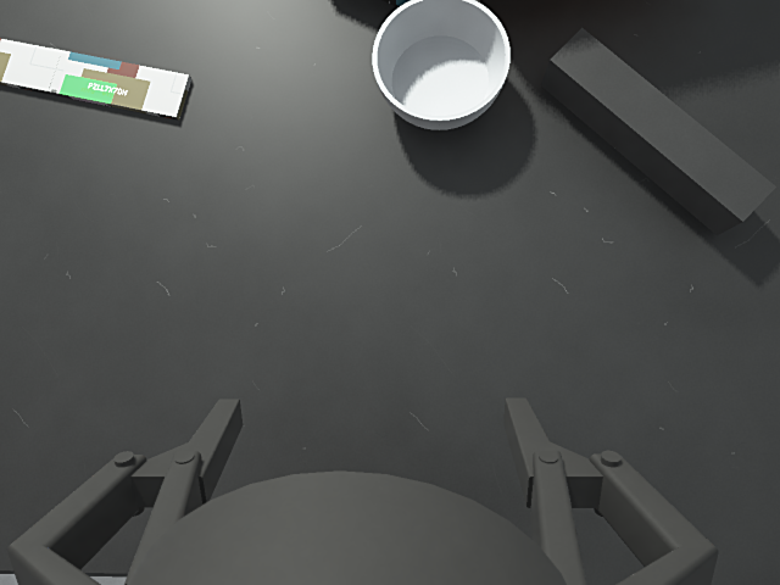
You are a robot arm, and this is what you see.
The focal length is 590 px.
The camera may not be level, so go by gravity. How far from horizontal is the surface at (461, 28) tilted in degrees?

68

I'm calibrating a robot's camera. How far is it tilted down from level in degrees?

80

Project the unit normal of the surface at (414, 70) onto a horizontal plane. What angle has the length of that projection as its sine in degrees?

0

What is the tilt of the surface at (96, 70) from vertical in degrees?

90

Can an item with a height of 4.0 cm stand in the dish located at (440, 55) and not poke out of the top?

Nope.

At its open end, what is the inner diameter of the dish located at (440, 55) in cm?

5.4

